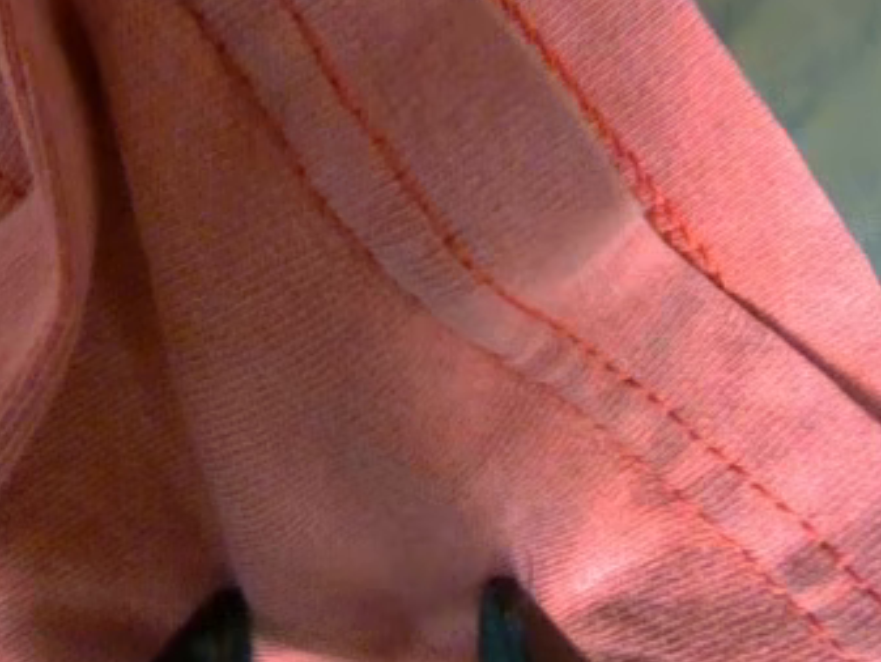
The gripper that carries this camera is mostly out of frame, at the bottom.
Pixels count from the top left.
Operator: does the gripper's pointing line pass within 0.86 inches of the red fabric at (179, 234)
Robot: no
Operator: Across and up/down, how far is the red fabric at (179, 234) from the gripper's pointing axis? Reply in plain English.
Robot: Aligning the claw with the red fabric at (179, 234) in the gripper frame takes 0.017 meters to the left and 0.047 meters up.
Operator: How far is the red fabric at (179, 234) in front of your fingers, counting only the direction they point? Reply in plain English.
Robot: Along the gripper's pointing direction, the red fabric at (179, 234) lies ahead of the fingertips by 0.006 meters.
